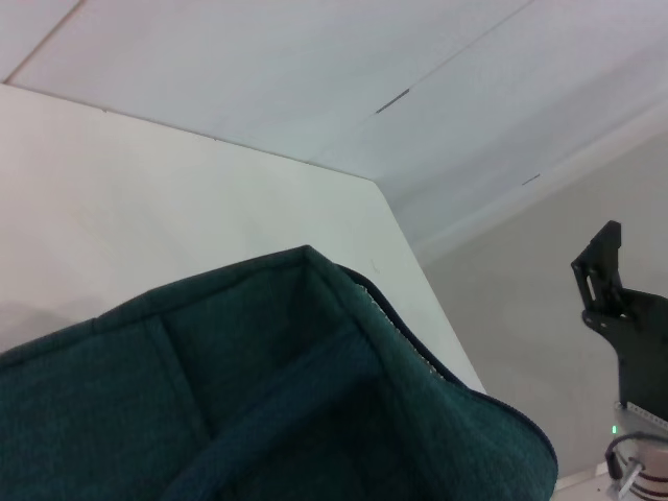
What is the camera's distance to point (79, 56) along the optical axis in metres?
0.421

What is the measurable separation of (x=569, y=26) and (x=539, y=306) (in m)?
0.918

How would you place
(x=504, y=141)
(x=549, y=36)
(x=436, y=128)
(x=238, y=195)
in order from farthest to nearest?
(x=504, y=141) → (x=436, y=128) → (x=549, y=36) → (x=238, y=195)

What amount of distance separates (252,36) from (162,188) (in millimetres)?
135

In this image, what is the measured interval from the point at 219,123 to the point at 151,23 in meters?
0.163

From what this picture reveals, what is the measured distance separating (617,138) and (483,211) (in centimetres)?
28.8

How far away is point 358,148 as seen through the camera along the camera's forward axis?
0.761 metres

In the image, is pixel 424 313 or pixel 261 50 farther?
pixel 424 313

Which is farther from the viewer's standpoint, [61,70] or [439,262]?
[439,262]

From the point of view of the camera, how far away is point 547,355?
58.34 inches

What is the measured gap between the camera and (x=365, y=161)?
0.812 meters

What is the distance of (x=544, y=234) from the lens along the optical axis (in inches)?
58.36

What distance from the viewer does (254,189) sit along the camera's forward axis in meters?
0.616

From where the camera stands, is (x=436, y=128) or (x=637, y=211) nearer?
(x=436, y=128)

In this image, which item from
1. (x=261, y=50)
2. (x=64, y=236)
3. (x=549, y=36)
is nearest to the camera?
(x=64, y=236)

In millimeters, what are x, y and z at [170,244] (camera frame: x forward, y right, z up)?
(476, -117, 6)

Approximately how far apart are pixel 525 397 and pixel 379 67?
3.700 ft

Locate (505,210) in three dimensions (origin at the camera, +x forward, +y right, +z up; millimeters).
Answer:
(1426, 397, 96)

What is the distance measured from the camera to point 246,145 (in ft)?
2.094

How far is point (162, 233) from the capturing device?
47.4 centimetres

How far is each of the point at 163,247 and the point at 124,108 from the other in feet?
0.387

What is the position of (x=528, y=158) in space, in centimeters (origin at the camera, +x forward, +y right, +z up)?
(110.5, 34.7, 16.5)

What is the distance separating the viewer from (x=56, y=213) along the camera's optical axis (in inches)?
15.76
